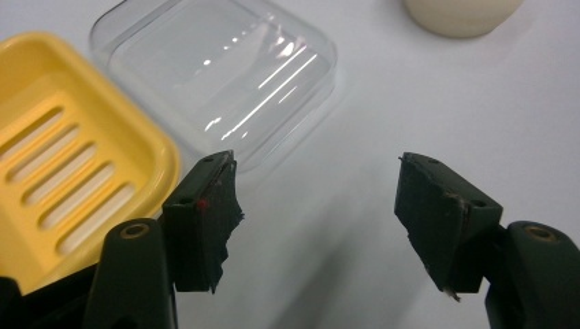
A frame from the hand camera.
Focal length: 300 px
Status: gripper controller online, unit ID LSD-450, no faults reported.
How far does the spot at column 460, row 15 lie from the point of view of this shot? Answer in centimetres. Number only.
Answer:
16.0
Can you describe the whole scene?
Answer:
Two dark gripper fingers are spread open above a plain, pale surface. A yellow item with slots is on the left, with a clear plastic container beside it. Part of a cream-coloured object shows at the top edge.
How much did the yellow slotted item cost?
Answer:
I can't tell its price from the photo.
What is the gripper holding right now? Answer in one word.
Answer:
Nothing
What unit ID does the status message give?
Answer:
LSD-450
